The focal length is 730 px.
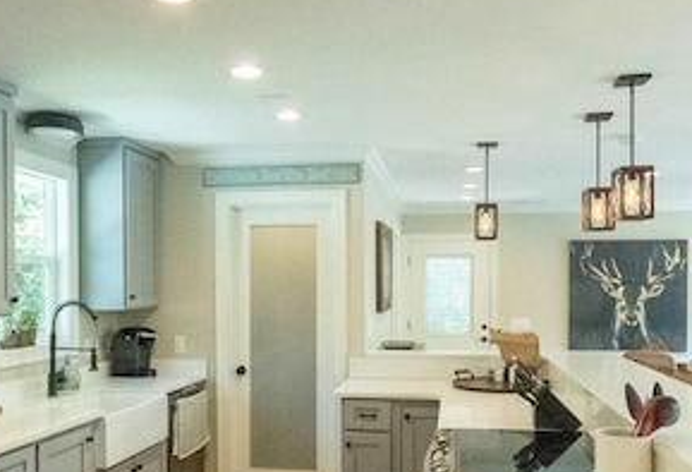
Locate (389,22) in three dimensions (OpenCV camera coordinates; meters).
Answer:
(0.14, -0.73, 2.62)

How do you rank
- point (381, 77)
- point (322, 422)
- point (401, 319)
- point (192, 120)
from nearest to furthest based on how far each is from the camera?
1. point (381, 77)
2. point (192, 120)
3. point (322, 422)
4. point (401, 319)

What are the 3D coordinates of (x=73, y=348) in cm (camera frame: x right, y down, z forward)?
(-163, 68, 423)

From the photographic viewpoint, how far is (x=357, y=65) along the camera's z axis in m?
3.10

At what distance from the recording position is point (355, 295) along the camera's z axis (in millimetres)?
4929

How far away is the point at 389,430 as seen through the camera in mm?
4117

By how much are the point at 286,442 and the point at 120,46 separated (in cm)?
304

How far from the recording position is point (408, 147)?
4948 mm

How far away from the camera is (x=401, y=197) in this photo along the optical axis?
304 inches

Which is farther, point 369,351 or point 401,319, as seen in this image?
point 401,319

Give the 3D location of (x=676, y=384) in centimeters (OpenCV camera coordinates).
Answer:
(124, 57, 277)

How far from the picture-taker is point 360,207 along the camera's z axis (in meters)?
4.94

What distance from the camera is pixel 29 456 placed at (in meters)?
2.78

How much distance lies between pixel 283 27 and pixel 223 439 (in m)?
3.16

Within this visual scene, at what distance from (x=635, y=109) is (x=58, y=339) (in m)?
3.42

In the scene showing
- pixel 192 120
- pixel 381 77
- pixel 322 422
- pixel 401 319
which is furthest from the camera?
pixel 401 319

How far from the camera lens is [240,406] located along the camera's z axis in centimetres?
493

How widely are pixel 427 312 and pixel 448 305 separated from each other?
27 cm

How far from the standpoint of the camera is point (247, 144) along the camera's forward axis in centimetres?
466

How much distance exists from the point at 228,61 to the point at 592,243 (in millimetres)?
6475

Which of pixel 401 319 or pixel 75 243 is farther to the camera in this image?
pixel 401 319

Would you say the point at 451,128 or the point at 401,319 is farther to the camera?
the point at 401,319

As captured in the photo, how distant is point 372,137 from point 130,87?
1.67 m
